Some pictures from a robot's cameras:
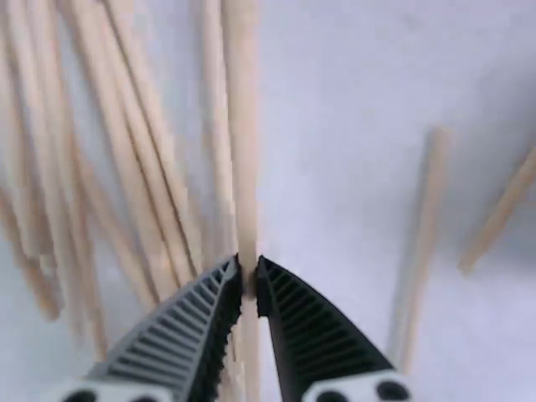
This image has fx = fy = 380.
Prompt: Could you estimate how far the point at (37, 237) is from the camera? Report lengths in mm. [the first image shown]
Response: 147 millimetres

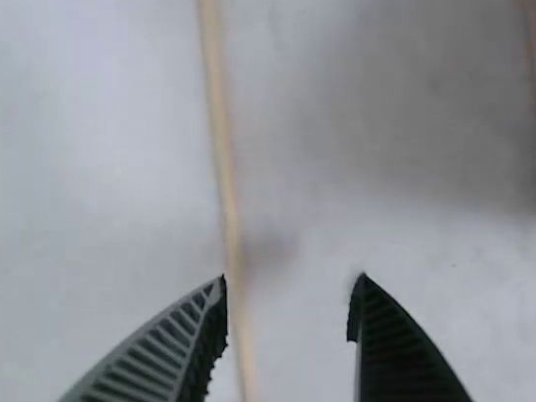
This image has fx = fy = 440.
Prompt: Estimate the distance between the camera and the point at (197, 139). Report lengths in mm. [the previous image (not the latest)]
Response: 134 millimetres

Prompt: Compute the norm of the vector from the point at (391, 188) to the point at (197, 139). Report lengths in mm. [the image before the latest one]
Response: 74 millimetres

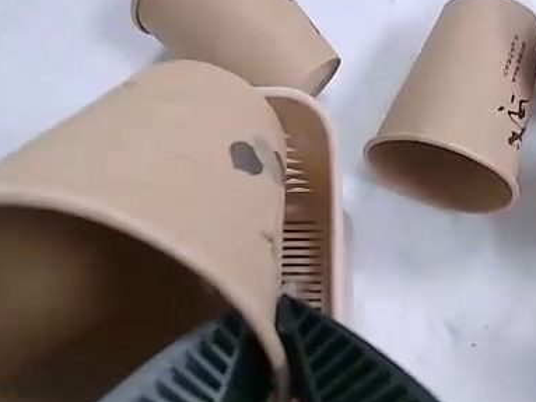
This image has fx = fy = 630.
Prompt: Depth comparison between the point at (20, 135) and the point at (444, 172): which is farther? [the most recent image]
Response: the point at (20, 135)

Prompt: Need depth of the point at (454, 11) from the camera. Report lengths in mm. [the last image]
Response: 322 millimetres

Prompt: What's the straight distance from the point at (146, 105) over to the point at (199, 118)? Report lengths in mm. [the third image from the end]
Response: 18 millimetres

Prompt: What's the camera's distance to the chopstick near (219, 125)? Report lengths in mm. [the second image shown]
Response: 156 millimetres

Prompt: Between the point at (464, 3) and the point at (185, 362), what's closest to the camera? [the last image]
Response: the point at (185, 362)

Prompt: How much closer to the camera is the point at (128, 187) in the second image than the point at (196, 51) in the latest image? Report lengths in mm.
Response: 161 millimetres

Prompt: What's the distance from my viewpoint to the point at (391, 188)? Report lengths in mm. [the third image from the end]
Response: 143 millimetres

